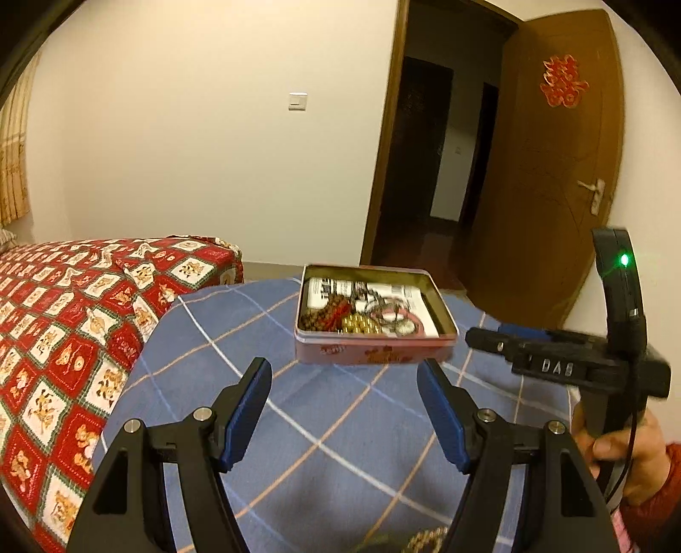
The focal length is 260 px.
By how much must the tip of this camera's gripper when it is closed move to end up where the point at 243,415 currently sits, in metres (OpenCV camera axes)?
(-0.034, 0.008, -0.051)

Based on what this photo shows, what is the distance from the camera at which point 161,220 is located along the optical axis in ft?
4.191

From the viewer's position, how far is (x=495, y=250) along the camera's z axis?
1.402 metres

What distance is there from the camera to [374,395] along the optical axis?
0.872 feet

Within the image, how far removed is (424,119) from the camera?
2383 millimetres

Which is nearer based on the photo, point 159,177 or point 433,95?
point 159,177

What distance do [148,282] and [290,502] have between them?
1.349ft

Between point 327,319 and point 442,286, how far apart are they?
1593 millimetres

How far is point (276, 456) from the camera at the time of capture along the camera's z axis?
193 millimetres

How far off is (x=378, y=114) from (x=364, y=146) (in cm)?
19.1

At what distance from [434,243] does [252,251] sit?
72.68 inches

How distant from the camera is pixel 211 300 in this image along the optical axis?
35.3 cm

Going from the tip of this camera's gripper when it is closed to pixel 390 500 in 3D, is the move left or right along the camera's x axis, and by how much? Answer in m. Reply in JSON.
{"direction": "right", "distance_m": 0.040}

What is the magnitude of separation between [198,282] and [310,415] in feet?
1.039

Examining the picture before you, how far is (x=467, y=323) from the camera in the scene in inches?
14.90

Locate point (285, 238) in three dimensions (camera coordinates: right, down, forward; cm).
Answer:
(-32.4, -31.2, 143.7)

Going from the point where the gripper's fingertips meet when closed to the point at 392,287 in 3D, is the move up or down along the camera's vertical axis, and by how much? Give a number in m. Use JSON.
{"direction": "up", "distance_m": 0.044}

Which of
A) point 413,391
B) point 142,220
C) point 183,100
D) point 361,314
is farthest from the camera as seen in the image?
point 142,220

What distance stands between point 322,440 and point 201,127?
1.495m

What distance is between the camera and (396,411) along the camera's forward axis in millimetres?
249

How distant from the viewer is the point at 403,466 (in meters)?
0.196

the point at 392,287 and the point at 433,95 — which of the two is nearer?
the point at 392,287

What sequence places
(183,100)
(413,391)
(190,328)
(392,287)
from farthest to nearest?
(183,100)
(392,287)
(190,328)
(413,391)

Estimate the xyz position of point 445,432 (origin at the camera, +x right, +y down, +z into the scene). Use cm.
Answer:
(3.6, 4.9, 7.8)

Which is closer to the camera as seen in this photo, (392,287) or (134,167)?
(392,287)

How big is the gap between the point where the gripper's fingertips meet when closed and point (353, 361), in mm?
173

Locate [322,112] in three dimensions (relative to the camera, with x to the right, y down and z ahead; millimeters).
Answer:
(-103, -899, 1073)
